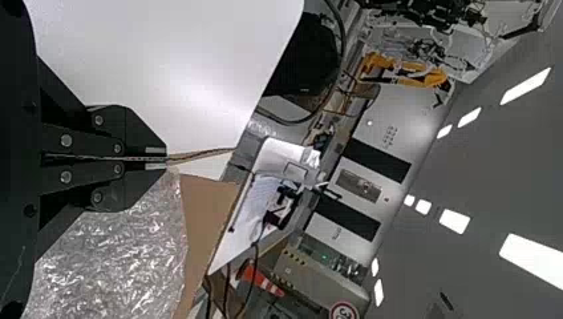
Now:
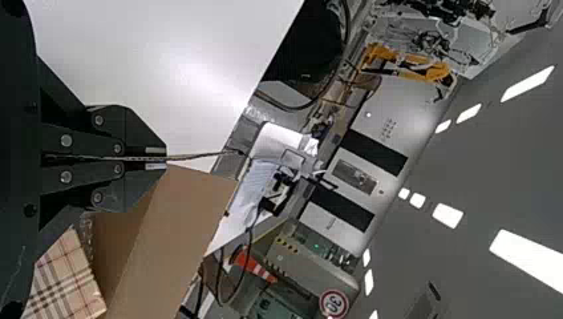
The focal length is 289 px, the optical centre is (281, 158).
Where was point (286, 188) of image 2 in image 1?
[290, 201]
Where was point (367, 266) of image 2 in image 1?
[376, 276]
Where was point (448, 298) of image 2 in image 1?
[460, 308]
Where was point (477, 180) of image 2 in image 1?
[482, 184]
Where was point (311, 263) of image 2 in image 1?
[319, 275]
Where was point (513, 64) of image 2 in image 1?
[510, 67]
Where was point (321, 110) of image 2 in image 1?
[322, 121]
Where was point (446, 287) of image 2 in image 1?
[458, 295]
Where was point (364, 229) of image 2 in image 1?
[371, 238]
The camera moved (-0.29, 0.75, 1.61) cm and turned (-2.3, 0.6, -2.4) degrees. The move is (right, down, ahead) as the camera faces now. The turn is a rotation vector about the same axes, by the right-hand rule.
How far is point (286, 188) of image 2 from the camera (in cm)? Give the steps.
Same point in image 1: (290, 201)
Lens distortion: small
With the camera's turn undone = (290, 201) rotated by (2.3, -0.6, 2.4) degrees = (285, 189)
Parallax in x = 285 - 286 = -1 px, too small to triangulate
Depth ≈ 141.0 cm
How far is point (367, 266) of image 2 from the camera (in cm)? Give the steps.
Same point in image 1: (376, 276)
Lens distortion: small
With the camera's turn undone = (376, 276) rotated by (2.3, -0.6, 2.4) degrees = (367, 266)
Parallax in x = 367 - 367 = 0 px, too small to triangulate
Depth ≈ 817.9 cm
